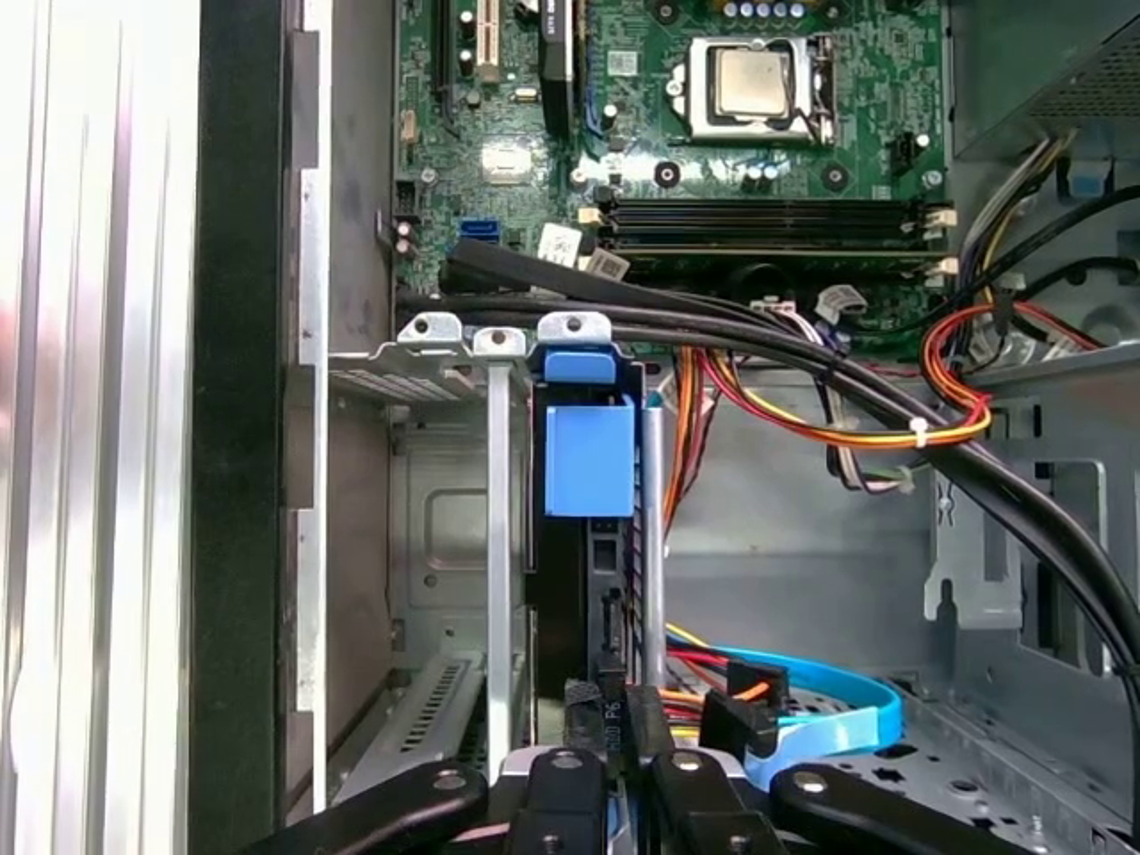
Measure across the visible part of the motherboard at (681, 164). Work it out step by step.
Real span ≈ 24.2 cm
Edge pixels: (398, 164), (943, 164)
Span in the image = 943 − 398 = 545 px
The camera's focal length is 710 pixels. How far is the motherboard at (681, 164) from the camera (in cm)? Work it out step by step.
Depth = focal length × real span / span in the image = 710 × 24.2 / 545 = 31.5 cm
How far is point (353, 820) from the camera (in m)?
0.09
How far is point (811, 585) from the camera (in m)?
0.32
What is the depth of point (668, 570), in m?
0.32
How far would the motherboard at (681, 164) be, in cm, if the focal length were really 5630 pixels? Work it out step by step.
Depth = focal length × real span / span in the image = 5630 × 24.2 / 545 = 250.0 cm
